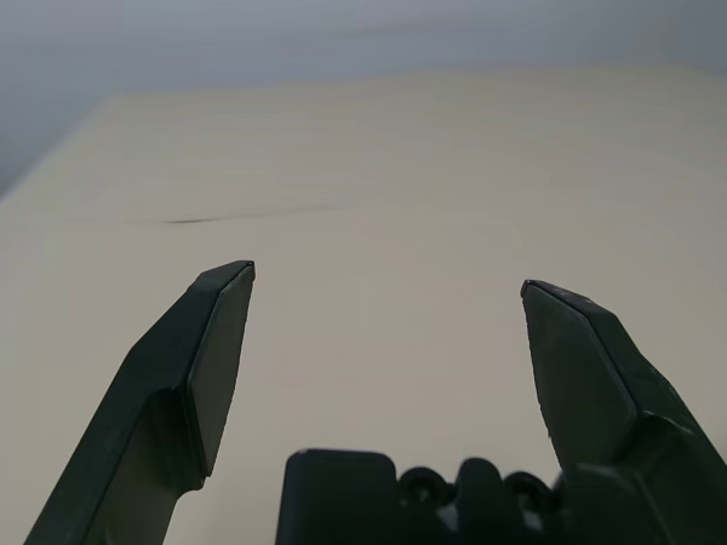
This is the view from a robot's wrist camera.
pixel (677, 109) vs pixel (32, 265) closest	pixel (32, 265)
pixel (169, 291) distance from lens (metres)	0.35
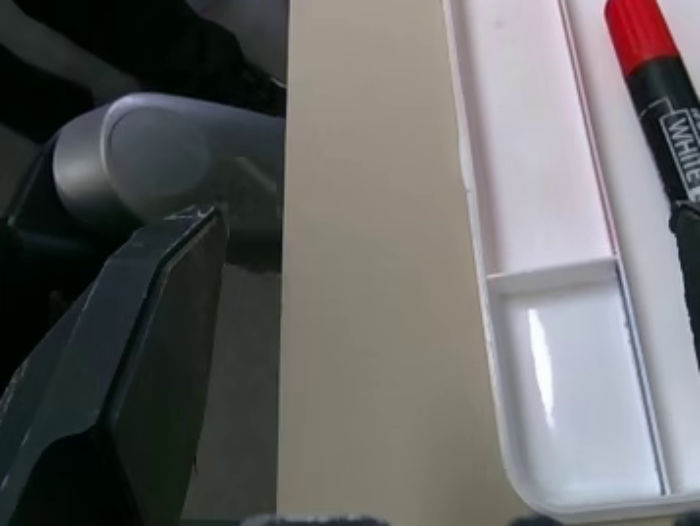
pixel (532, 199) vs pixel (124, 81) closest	pixel (532, 199)
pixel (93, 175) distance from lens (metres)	0.42
